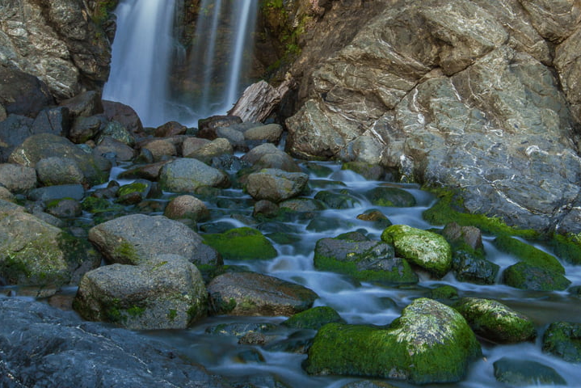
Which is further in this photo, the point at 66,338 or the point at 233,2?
the point at 233,2

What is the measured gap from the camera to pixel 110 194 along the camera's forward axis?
398 inches

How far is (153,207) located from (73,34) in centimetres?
610

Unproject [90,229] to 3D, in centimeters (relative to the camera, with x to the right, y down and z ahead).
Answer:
(-213, 36, 797)

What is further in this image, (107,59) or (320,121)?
(107,59)

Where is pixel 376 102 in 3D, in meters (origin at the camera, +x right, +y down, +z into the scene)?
(1.50, -1.60, 11.79)

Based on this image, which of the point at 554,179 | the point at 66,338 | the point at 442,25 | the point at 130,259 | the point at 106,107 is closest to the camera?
the point at 66,338

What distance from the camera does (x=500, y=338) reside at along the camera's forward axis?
5995mm

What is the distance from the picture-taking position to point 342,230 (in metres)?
8.88

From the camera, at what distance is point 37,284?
718 centimetres

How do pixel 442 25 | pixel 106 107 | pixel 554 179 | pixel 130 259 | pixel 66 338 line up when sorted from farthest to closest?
pixel 106 107 > pixel 442 25 > pixel 554 179 > pixel 130 259 > pixel 66 338

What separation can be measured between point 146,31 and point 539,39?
28.9 ft

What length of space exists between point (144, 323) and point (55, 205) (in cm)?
359

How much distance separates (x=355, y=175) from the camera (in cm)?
1078

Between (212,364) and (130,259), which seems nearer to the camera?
(212,364)

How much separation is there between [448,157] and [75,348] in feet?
21.4

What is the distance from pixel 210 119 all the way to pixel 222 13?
3623mm

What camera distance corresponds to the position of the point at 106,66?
48.5 feet

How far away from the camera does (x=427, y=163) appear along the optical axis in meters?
10.2

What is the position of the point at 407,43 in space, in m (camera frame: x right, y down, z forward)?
(2.01, -2.59, 11.46)

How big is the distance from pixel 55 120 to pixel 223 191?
12.5 feet

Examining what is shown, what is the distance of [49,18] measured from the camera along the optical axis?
1398 centimetres

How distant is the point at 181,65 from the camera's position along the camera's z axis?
619 inches
